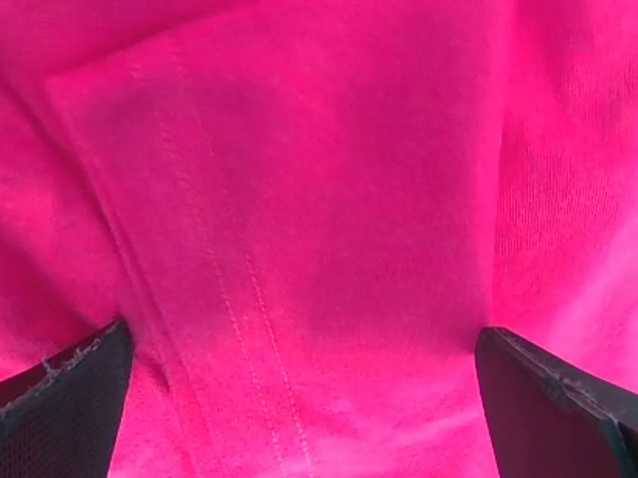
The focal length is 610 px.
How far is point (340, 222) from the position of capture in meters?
0.141

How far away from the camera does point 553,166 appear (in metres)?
0.141

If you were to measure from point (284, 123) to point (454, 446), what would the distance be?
0.099 meters

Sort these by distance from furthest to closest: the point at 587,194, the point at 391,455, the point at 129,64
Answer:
the point at 391,455 > the point at 587,194 > the point at 129,64

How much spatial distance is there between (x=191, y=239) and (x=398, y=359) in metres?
0.058

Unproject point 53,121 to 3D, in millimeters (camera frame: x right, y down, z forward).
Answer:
(-54, -24, 125)

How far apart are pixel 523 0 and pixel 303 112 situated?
0.052m

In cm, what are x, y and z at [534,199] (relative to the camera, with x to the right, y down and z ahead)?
(5.1, -0.9, 14.3)

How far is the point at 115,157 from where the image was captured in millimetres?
127

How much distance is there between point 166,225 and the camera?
134mm

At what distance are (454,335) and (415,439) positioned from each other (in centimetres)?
3.3

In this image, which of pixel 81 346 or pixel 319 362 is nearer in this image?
pixel 81 346

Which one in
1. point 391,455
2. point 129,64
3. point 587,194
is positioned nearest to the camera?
point 129,64

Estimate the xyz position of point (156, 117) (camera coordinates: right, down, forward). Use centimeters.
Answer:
(-3.4, -2.5, 12.7)

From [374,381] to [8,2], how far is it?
114mm

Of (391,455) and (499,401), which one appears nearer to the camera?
(499,401)

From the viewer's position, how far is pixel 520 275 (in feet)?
0.490

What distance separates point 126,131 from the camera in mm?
126

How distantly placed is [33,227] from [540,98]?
115 mm

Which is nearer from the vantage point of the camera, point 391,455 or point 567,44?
point 567,44

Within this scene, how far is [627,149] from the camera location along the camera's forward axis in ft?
0.461

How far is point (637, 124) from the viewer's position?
139mm

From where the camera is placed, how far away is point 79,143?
126 millimetres
